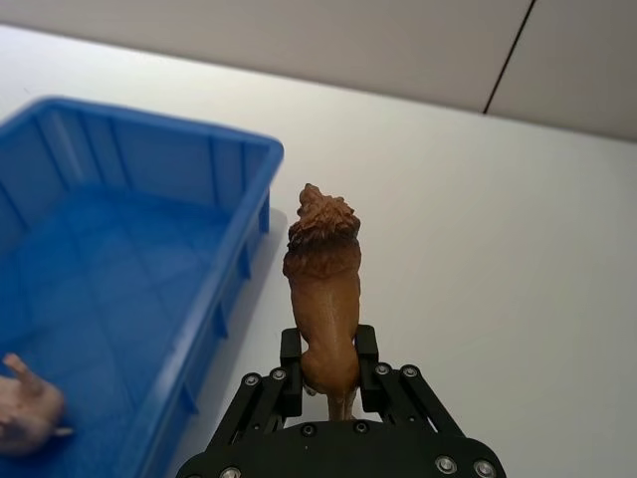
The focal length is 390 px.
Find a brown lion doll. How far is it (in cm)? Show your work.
Location: (323, 274)
Edge pixels: (292, 301), (359, 301)
Size in pixels = 359 - 292 = 67 px
Physical size ≈ 2.8 cm
Distance = focal length × physical size / size in pixels = 390 × 2.8 / 67 = 16.3 cm
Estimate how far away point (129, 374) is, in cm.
22.2
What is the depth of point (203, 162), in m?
0.29
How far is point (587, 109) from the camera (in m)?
0.45
